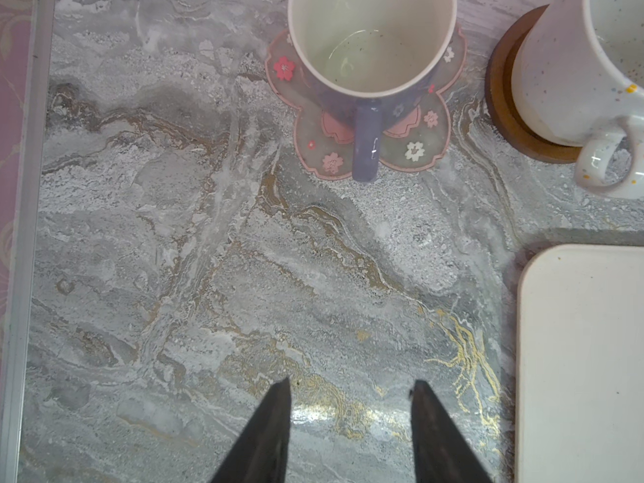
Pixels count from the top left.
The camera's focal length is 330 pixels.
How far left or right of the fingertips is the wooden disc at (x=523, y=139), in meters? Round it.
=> 0.13m right
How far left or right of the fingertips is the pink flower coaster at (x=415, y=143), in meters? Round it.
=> 0.05m right
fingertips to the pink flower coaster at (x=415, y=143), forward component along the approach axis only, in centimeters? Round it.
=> around 18cm
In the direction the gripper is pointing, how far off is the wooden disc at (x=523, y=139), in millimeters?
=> around 173mm
